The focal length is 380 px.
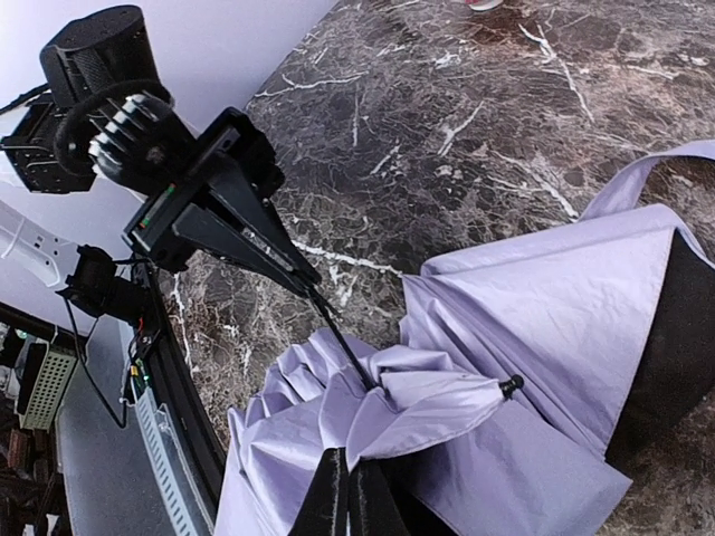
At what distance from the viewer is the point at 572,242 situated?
0.19 metres

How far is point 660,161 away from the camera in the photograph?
0.20 m

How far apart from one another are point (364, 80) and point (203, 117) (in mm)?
372

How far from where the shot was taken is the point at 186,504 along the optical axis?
326mm

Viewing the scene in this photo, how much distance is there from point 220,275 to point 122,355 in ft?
0.90

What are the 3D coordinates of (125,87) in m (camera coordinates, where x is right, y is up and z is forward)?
(-0.084, 0.069, 0.117)

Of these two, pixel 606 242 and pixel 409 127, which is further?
pixel 409 127

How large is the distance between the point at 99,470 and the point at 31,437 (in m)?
2.80

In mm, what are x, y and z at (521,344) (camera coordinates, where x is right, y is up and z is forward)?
(93, -40, 187)

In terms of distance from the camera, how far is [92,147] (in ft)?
0.38

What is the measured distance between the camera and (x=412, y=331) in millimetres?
230

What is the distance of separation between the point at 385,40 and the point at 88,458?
82.7 centimetres

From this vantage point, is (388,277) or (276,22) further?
(276,22)

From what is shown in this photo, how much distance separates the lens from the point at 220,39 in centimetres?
60.7

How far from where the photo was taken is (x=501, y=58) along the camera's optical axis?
0.32 m

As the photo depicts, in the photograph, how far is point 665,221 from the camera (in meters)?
0.15

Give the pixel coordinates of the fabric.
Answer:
(425,408)

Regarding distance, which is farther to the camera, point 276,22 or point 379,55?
point 276,22
